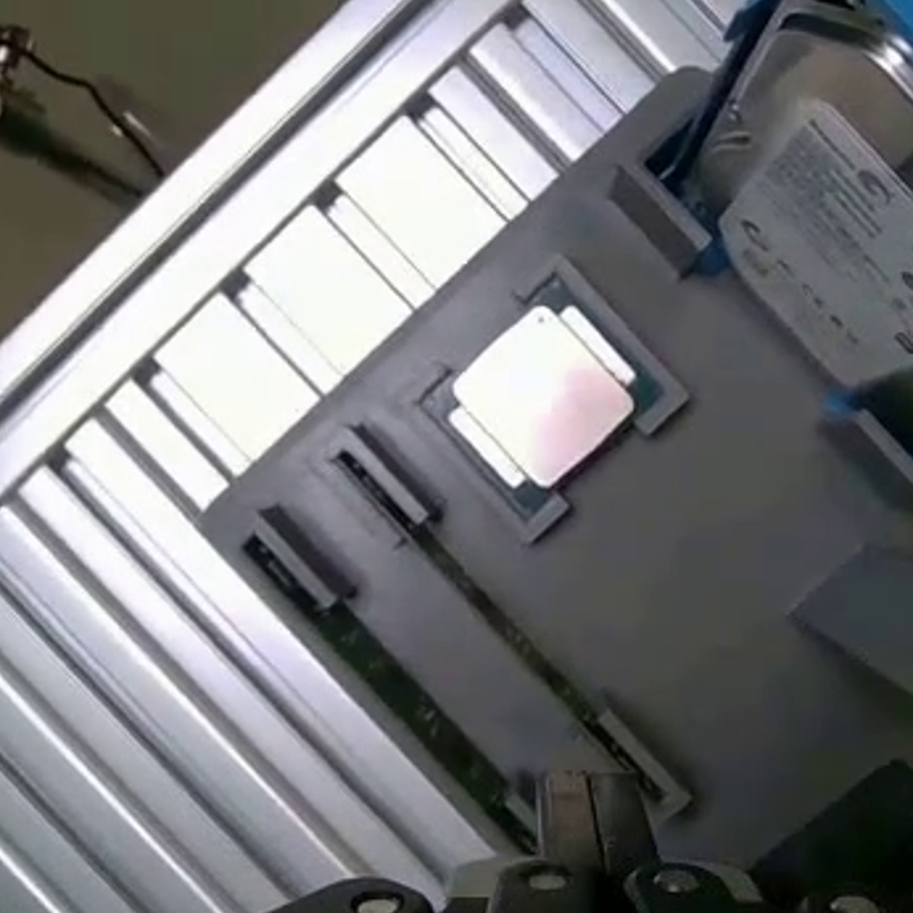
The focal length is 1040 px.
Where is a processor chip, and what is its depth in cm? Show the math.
Position in the image: (542, 391)
Endpoints: (492, 343), (593, 451)
Span in the image = sqrt((593 - 492)**2 + (451 - 343)**2) = 148 px
Real span ~ 4.3 cm
Depth = focal length * real span / span in the image = 1040 * 4.3 / 148 = 30.2 cm
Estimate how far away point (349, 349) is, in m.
0.324
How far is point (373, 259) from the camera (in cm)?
32.5
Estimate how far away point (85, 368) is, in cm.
33.0
